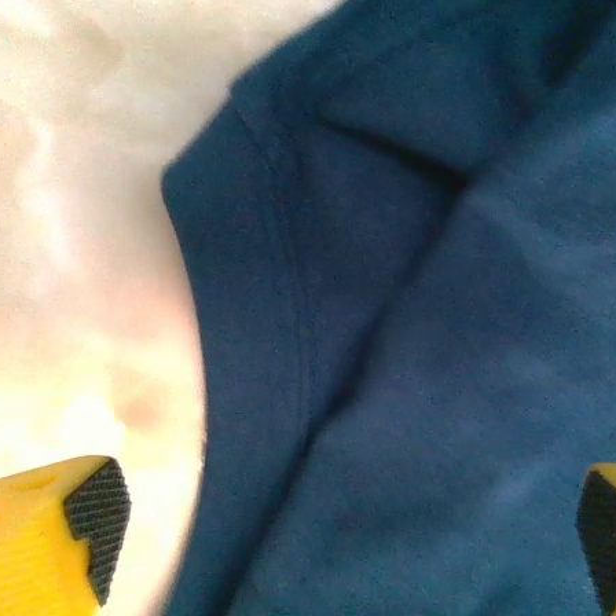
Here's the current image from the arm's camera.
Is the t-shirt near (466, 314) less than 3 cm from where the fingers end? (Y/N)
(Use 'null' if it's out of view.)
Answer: N
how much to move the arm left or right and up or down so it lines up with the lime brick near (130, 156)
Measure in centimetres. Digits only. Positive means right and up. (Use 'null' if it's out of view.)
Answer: null
